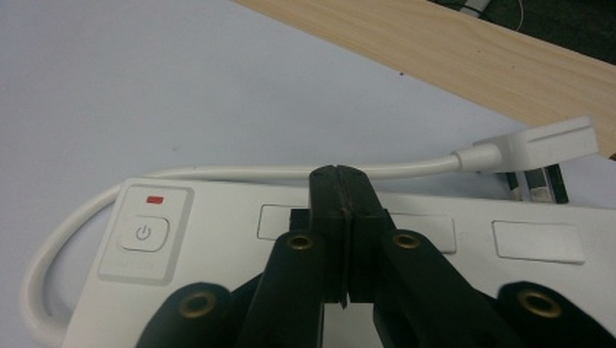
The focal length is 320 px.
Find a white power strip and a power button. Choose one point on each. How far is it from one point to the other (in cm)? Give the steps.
White power strip: pixel (193, 229), depth: about 12.2 cm
Power button: pixel (144, 228), depth: about 12.1 cm
Gap across the image: about 1.9 cm
Depth gap = 12.2 - 12.1 = 0.1 cm
Straight-line distance = sqrt(gap across the image^2 + depth gap^2) = sqrt(1.9^2 + 0.1^2) = 1.9 cm
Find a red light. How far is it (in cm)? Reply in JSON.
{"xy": [154, 199], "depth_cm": 12.7}
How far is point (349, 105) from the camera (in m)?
0.177
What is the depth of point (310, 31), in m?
0.234
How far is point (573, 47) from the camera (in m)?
1.057
